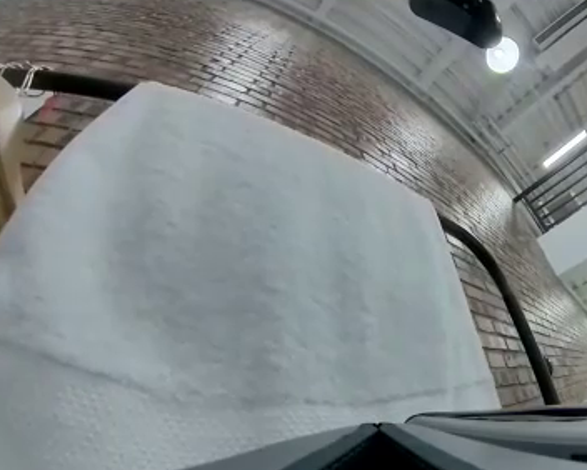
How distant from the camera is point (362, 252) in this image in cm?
22.6

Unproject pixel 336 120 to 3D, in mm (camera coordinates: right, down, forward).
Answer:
(152, -471, 1038)

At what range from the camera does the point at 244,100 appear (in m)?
0.813

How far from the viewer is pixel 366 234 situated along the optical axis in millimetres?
246

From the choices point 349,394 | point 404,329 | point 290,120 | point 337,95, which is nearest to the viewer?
point 349,394

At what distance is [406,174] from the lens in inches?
40.89

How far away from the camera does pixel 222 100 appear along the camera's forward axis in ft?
2.495

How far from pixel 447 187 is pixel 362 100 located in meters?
0.729

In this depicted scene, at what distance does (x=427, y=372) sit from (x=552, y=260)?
3681 mm

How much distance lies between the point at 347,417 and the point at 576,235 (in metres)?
3.880

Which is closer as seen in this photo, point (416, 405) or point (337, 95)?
point (416, 405)

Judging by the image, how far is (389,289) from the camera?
21.1cm

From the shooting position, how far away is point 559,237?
214.4 cm

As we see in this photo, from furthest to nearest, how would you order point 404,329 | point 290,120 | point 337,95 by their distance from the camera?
1. point 337,95
2. point 290,120
3. point 404,329

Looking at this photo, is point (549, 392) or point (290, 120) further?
point (290, 120)

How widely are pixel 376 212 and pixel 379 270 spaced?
0.083m

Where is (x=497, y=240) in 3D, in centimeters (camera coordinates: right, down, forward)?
(123.4, -3.4, 124.3)

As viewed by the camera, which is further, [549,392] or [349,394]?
[549,392]

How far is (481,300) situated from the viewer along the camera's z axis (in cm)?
69.8

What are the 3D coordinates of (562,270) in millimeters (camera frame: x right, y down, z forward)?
(3249, 218, 1968)

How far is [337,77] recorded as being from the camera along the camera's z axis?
1599 mm

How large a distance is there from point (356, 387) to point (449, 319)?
14.6 centimetres

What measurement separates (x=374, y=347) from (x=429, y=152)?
5.647 ft
